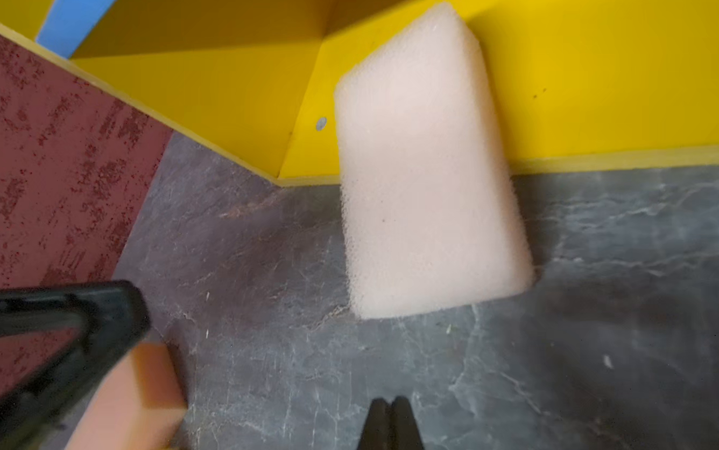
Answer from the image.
What is the true 3D distance from the point at column 458, row 418 to the point at column 214, row 333 (m)? No need to be exact.
0.19 m

depth from camera for the point at column 458, row 418
I need it in m. No need to be exact.
0.14 m

closer to camera: the point at column 214, row 333 or the point at column 89, row 153?
the point at column 214, row 333

Need depth of the point at column 260, row 15 from the camera. I need it in m. No need to be exact.
0.24 m

